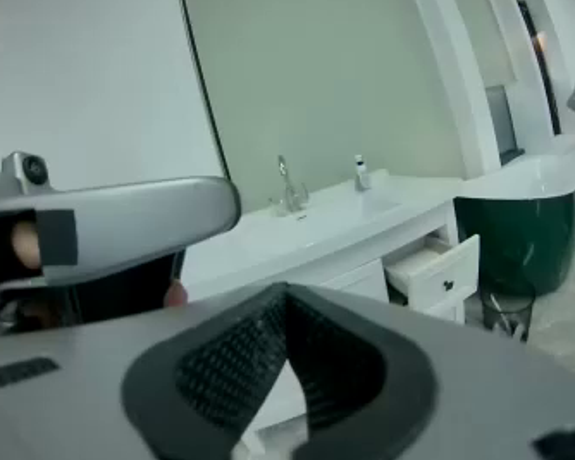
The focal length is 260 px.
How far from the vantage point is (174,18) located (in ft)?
2.711

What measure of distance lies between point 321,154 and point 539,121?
2.002m

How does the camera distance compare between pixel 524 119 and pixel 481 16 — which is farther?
pixel 524 119

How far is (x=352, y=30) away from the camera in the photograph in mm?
1146

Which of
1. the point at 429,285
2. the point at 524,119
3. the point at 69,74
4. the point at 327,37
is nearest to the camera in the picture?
the point at 429,285

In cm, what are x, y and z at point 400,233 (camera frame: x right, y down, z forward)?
(34.8, 2.1, 77.8)

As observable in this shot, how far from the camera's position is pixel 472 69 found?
1.211 m

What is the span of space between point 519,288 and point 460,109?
1127mm

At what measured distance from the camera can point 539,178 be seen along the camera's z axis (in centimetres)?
128.8

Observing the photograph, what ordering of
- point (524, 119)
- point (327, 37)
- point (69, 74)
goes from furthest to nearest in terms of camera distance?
point (524, 119)
point (327, 37)
point (69, 74)

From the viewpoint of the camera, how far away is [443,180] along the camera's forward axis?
82.6cm

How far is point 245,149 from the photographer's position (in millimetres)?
1186

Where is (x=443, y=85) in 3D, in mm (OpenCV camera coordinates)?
(1037, -900, 1351)

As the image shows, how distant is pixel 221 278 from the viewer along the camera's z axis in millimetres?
649

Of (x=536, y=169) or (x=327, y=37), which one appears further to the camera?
(x=536, y=169)

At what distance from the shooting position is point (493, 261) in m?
0.991

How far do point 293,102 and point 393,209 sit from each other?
0.790 metres

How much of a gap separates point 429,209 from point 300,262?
0.431 meters

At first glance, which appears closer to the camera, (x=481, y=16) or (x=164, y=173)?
(x=164, y=173)

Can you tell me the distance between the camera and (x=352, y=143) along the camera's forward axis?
4.266 feet

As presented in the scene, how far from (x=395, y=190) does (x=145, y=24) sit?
1.268 metres

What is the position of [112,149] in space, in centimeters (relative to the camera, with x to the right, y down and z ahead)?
(-72.1, -29.5, 91.8)

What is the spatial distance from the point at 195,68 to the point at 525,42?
247.6 centimetres
